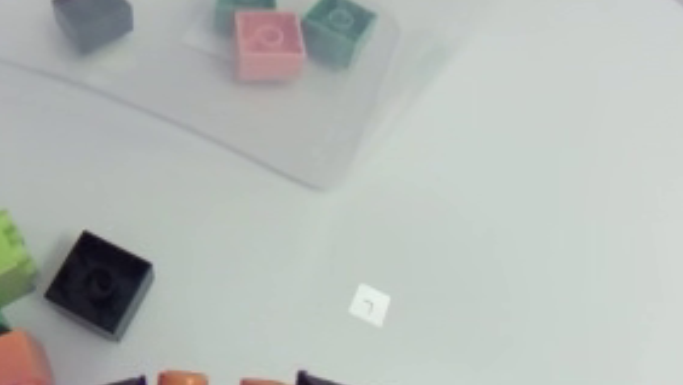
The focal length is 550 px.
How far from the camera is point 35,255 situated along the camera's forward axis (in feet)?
0.682

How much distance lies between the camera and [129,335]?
0.673ft

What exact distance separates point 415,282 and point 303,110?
0.317 ft

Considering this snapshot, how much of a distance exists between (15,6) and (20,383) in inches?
6.22

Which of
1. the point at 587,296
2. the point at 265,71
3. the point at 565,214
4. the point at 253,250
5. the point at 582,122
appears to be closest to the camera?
the point at 265,71

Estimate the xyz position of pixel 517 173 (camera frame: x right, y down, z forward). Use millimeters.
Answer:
(98, -12, 297)

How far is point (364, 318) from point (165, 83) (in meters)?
0.132

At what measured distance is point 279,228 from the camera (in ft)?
0.802

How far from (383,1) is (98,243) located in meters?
0.138

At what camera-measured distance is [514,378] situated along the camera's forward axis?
24.1 centimetres

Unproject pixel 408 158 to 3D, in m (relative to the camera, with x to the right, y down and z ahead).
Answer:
(0.034, -0.017, 0.281)

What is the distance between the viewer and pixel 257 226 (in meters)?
0.242

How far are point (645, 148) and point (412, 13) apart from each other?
279 millimetres

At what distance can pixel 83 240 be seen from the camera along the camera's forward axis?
7.70 inches

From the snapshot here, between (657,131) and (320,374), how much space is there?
307mm

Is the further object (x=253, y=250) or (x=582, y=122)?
(x=582, y=122)

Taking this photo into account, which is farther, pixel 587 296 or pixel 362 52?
pixel 587 296

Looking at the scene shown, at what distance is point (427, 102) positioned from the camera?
0.992ft

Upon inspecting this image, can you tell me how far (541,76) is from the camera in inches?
13.52

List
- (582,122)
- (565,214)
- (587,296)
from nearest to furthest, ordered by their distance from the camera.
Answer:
(587,296) → (565,214) → (582,122)

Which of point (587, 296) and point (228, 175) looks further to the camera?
point (587, 296)

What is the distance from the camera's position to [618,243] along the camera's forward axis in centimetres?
29.8

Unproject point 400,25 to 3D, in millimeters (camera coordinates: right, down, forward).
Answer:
(18, -47, 151)
